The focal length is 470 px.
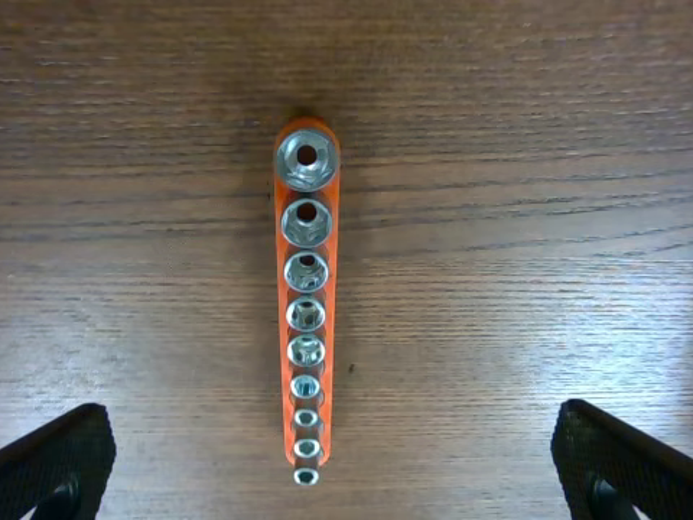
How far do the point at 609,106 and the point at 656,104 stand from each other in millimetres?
14

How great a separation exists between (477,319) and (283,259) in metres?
0.071

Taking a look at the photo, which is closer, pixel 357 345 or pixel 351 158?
pixel 351 158

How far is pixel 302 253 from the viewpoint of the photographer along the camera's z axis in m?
0.126

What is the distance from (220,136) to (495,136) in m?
0.080

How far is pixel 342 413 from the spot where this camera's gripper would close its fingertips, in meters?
0.083

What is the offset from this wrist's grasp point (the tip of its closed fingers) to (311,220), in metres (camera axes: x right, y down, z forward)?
(-0.007, -0.045, 0.030)

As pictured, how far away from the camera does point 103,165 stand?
135mm

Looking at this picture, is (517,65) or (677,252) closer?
(517,65)

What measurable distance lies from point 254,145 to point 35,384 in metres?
0.118

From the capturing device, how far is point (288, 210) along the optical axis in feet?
0.398

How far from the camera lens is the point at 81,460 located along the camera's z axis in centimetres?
8.3

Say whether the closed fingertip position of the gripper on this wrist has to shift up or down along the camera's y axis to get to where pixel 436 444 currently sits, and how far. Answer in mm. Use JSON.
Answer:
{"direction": "down", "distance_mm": 38}

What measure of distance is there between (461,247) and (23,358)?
6.03 inches

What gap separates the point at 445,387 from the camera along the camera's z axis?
0.172m

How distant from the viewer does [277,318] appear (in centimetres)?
15.7

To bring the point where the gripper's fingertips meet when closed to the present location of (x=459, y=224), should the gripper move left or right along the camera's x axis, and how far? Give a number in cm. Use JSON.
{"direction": "right", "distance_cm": 3.8}

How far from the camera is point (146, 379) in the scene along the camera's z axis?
6.45 inches

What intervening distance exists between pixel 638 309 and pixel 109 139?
0.179 meters

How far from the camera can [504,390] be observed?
0.174 m

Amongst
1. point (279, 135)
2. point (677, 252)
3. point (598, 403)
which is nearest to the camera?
point (279, 135)

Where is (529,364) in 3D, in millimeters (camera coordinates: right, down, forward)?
(66, 38, 170)

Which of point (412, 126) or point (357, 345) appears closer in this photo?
point (412, 126)

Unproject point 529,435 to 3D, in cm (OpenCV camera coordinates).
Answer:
(7.1, 6.8, 18.3)

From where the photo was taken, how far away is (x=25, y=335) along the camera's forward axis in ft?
0.508

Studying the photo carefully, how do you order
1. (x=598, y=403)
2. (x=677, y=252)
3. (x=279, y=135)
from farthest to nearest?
(x=598, y=403) → (x=677, y=252) → (x=279, y=135)

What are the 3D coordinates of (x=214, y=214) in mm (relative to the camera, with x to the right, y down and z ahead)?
(-40, -14, 142)
